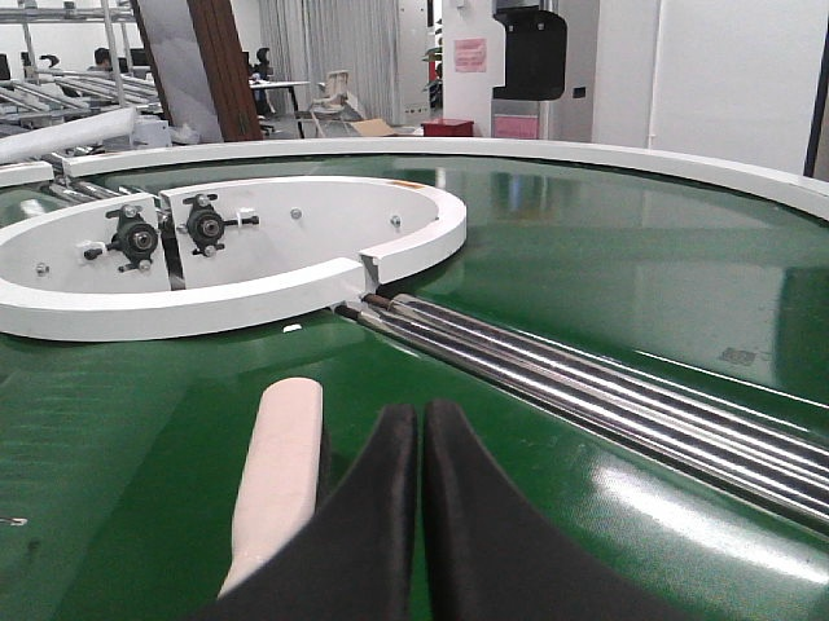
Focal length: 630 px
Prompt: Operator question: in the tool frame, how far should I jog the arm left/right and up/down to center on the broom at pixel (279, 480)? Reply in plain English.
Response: Shift 64 mm left and 124 mm down.

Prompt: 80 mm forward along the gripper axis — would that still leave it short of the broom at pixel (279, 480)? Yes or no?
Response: yes

